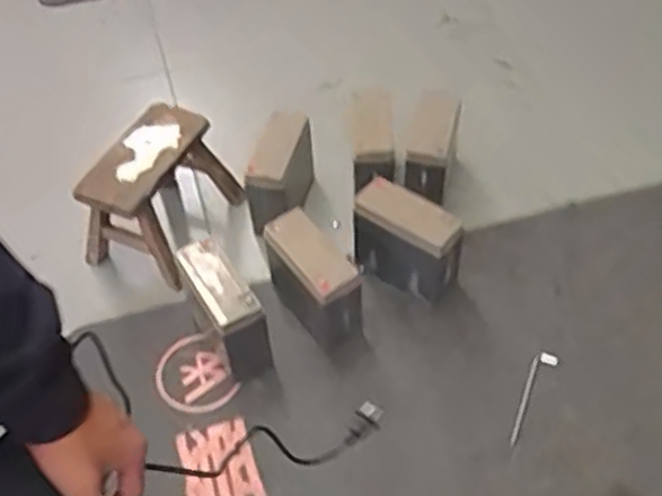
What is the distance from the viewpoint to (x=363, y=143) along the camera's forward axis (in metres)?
1.549

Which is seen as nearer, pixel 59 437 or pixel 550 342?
pixel 59 437

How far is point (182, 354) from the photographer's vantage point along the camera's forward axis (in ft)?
4.633

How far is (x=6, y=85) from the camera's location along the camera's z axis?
2.360 m

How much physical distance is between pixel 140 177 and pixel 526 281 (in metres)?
0.728

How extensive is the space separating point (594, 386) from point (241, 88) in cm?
133.9

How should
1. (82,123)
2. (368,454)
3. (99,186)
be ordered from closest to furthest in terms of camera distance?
(368,454) → (99,186) → (82,123)

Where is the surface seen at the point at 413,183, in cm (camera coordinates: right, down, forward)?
(15.7, -12.4, 152.0)

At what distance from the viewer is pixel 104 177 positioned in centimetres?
142.0

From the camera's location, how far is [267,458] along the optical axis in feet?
4.231

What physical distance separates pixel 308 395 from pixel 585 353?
0.479 m

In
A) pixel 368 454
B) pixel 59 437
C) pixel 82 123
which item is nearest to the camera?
pixel 59 437

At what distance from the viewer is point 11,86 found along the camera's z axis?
2.360m

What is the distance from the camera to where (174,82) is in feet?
7.224

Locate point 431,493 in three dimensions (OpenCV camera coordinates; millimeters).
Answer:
(158, 385, 1251)

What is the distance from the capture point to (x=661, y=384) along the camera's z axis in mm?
1323

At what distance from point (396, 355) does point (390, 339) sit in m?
0.031

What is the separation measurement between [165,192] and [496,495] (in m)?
0.926

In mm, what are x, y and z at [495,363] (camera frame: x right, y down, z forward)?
(286, 200, 1384)

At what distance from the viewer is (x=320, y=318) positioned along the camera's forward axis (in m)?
1.395

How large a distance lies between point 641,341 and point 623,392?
117mm

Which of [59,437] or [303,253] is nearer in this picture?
[59,437]
